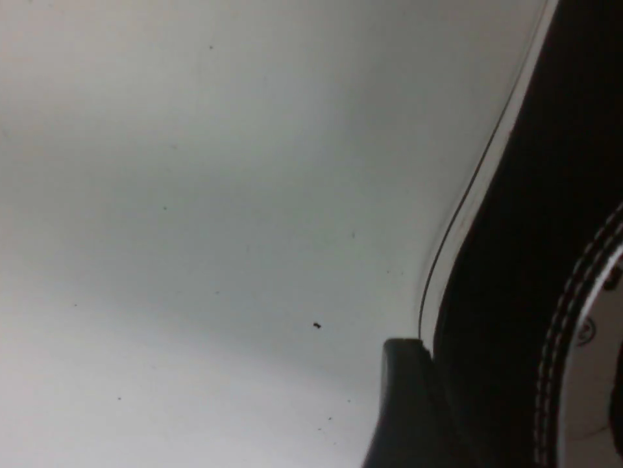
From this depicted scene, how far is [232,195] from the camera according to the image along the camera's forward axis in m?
0.170

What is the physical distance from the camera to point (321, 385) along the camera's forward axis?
175mm

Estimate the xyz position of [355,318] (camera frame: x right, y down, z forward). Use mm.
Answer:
(13, 24, 171)

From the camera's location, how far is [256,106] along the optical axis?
166 millimetres

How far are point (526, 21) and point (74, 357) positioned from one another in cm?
16.1

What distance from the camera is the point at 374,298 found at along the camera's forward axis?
170mm

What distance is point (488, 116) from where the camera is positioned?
0.161 metres

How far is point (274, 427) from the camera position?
6.99 inches

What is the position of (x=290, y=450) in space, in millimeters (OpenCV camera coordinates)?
(-6, 66, 178)

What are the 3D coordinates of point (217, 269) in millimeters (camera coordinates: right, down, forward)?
(-28, 10, 173)

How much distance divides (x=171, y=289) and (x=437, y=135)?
89mm

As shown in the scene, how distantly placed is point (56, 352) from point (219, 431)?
0.186ft

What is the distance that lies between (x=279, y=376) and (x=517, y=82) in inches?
4.16

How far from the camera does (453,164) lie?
16.3 cm

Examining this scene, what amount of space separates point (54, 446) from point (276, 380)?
77 mm

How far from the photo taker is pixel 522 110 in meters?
0.160

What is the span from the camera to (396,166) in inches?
6.47

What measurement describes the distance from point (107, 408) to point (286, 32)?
125 millimetres
